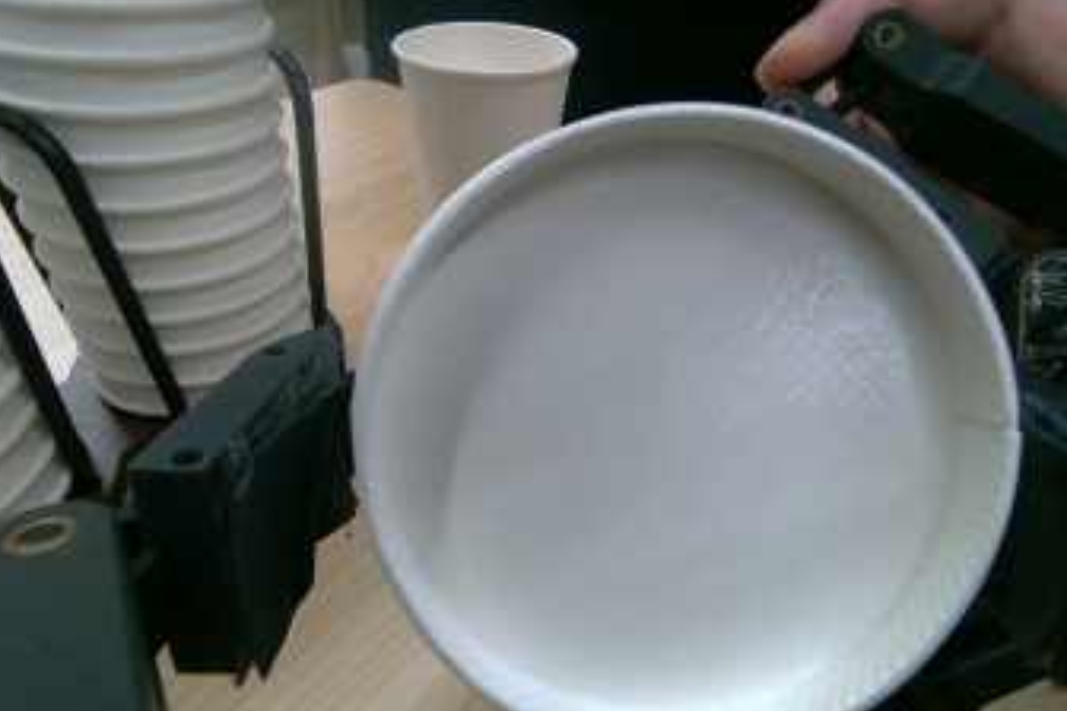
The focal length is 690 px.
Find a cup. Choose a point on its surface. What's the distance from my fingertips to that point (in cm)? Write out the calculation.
Where the fingertips would meet: at (604, 401), depth ≈ 11.4 cm
Cup: at (468, 122), depth ≈ 31.6 cm
Ahead = object depth - fingertip depth = 31.6 - 11.4 = 20.2 cm
Right of the fingertips ≈ -4.5 cm
Down from the fingertips ≈ -11.5 cm
Distance = √(ahead² + right² + down²) = √(20.2² + (-4.5)² + (-11.5)²) = 23.7 cm
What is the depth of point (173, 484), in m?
0.06
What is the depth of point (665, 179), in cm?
7.4
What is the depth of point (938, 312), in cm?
7.4
